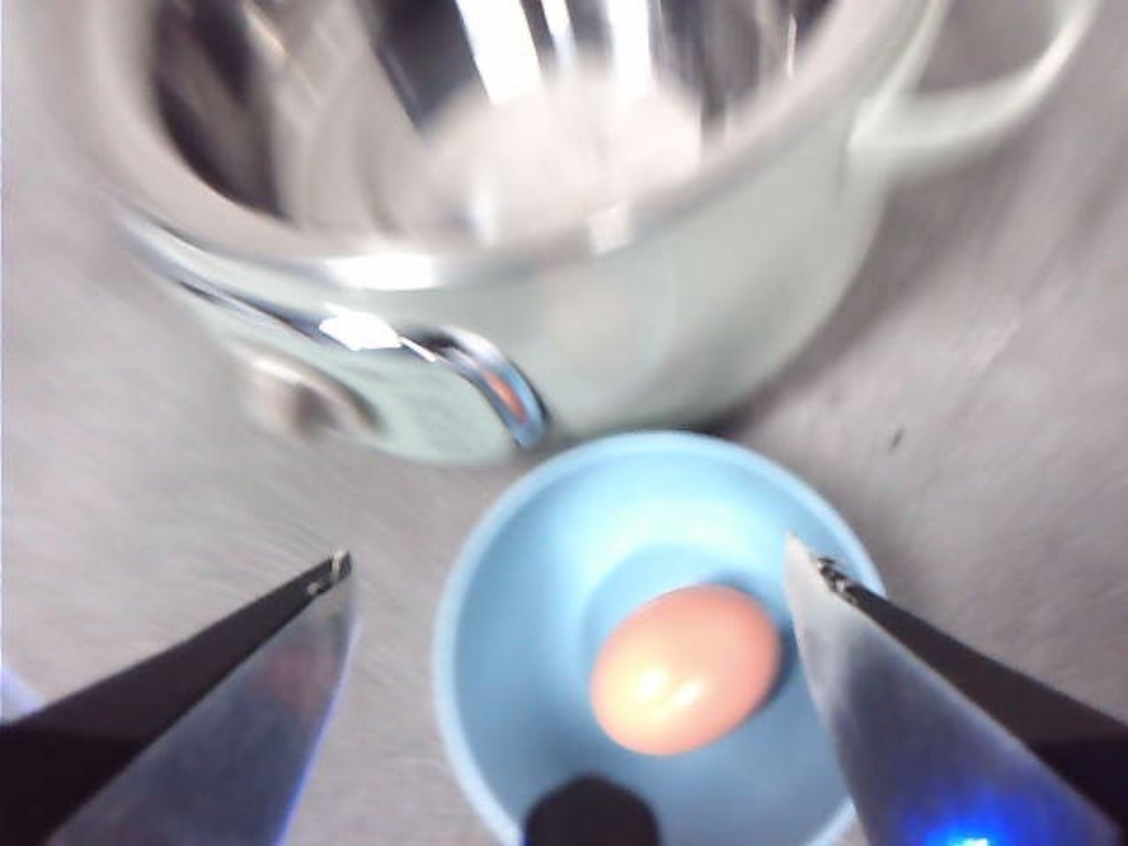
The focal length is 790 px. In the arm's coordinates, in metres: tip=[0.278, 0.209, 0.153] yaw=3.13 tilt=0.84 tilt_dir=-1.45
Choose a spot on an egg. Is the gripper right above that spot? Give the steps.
Egg: at (688, 668)
Where the gripper would land: (623, 673)
Gap right in the picture ~ 0.019 m
Gap up in the picture ~ 0.001 m
Picture right, in the arm's axes = (cos(yaw), sin(yaw)) = (cos(3.13), sin(3.13)) = (-1.000, 0.012)
Picture up, in the arm's axes = (-sin(yaw), cos(yaw)) = (-0.012, -1.000)
Move = gap right * picture right + gap up * picture up = 0.019 * (-1.000, 0.012) + 0.001 * (-0.012, -1.000) = (-0.019, -0.001) m
Target = tip + move = (0.278, 0.209) + (-0.019, -0.001) = (0.259, 0.208) m
Length of the move = sqrt((-0.019)**2 + (-0.001)**2) = 0.019 m
Lined up (within 0.02 m)? 0.019 < 0.02, so yes
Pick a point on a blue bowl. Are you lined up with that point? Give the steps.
Blue bowl: at (513, 582)
Where the gripper would land: (623, 673)
Gap right in the picture ~ -0.032 m
Gap up in the picture ~ 0.027 m
Picture right, in the arm's axes = (cos(yaw), sin(yaw)) = (cos(3.13), sin(3.13)) = (-1.000, 0.012)
Picture up, in the arm's axes = (-sin(yaw), cos(yaw)) = (-0.012, -1.000)
Move = gap right * picture right + gap up * picture up = -0.032 * (-1.000, 0.012) + 0.027 * (-0.012, -1.000) = (0.032, -0.027) m
Target = tip + move = (0.278, 0.209) + (0.032, -0.027) = (0.310, 0.182) m
Length of the move = sqrt(0.032**2 + (-0.027)**2) = 0.042 m
Lined up (within 0.02 m)? 0.042 >= 0.02, so no
